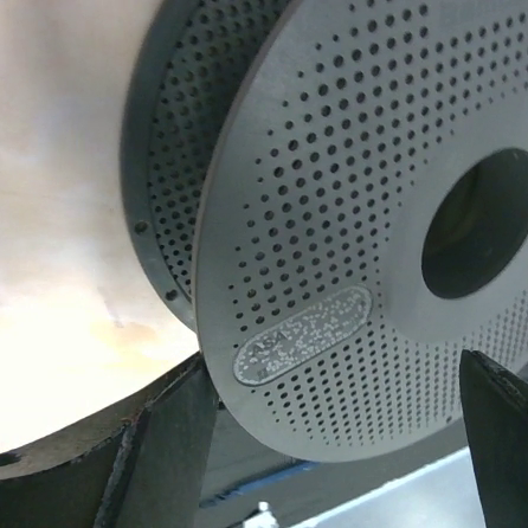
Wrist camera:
**Question:** camera to the perforated spool at x=399, y=88 distance pls
Report lengths in millimetres. Tell me briefly.
**Answer:** Close to 112 millimetres.

**Question:** In this wrist-cam shot, is the perforated spool at x=399, y=88 on the left or the right side of the fingers? Tell me briefly.
**Answer:** Should be right.

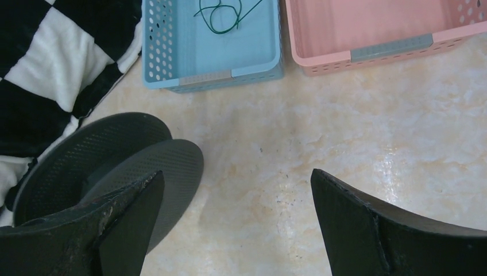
**Question:** camera to the blue basket at x=195, y=60 distance pls
Report lengths in millimetres. Tell me briefly.
**Answer:** Close to 438 millimetres.

**Question:** In this wrist-cam shot, is the perforated spool at x=110, y=139 on the left or the right side of the fingers? Tell me briefly.
**Answer:** Should be left.

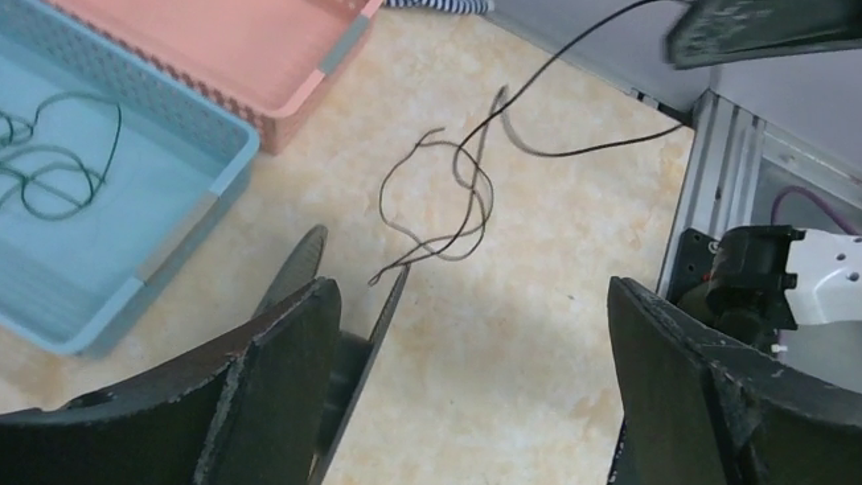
**Question:** camera to the blue basket at x=64, y=278 distance pls
Report lengths in millimetres. Tell me briefly.
**Answer:** Close to 451 millimetres.

**Question:** In this wrist-cam shot, is the blue basket at x=64, y=278 on the left or the right side of the fingers? Tell me briefly.
**Answer:** Should be left.

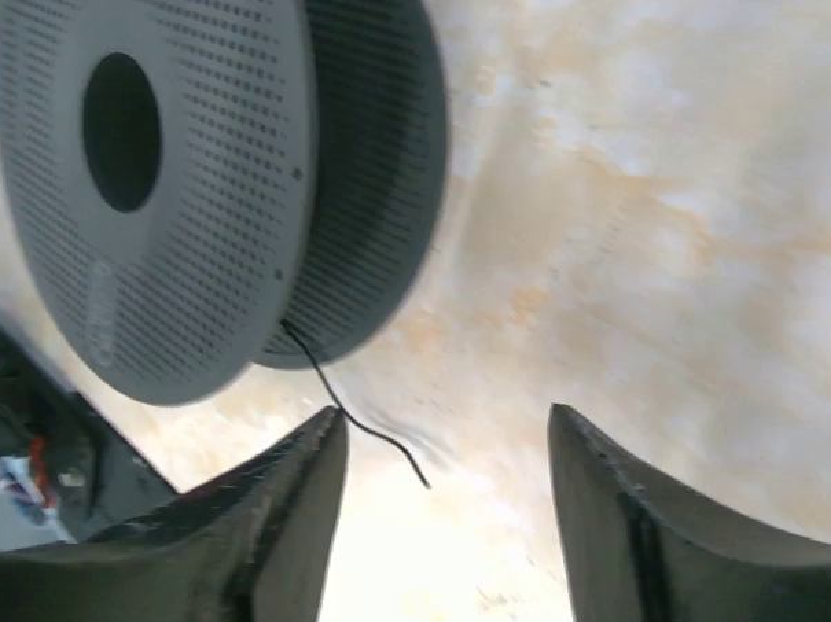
**Question:** camera to the perforated spool at x=161, y=234 distance pls
Report lengths in millimetres. Tell me briefly.
**Answer:** Close to 202 millimetres.

**Question:** In this wrist-cam shot, is the perforated spool at x=161, y=234 on the left or the right side of the fingers? Tell me briefly.
**Answer:** Should be left.

